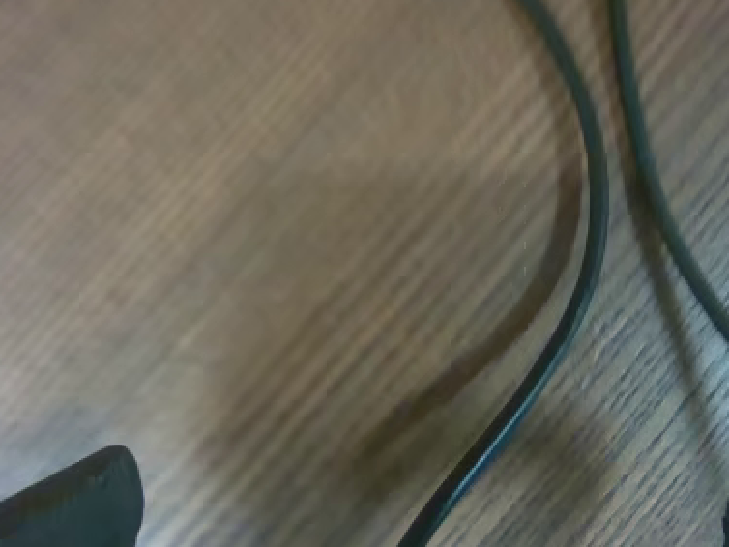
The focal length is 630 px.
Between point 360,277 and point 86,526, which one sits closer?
point 86,526

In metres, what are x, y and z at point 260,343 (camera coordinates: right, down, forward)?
(-0.019, 0.013, 0.120)

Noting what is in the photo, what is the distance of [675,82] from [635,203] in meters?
0.03

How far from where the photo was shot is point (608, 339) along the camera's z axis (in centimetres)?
11.5

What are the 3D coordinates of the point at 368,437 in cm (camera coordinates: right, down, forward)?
(0.1, 3.0, 11.7)

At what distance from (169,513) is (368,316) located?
1.95 inches

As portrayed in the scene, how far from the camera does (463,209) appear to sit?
0.12 meters

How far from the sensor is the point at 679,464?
0.370 ft

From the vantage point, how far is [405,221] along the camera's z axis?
12.0cm

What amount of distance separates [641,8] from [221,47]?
0.279 feet

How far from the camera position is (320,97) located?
0.404 ft

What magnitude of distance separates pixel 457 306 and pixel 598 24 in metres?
0.06

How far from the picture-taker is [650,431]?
0.372ft

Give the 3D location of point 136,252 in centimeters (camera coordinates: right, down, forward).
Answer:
(-4.2, -0.4, 12.2)

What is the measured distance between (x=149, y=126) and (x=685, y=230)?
0.11m

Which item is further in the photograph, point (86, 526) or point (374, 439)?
point (374, 439)

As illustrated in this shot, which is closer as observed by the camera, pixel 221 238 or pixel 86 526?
pixel 86 526

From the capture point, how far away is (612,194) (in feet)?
0.39

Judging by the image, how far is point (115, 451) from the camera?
95 millimetres

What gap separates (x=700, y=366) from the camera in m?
0.11

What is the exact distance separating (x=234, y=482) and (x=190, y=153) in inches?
2.42
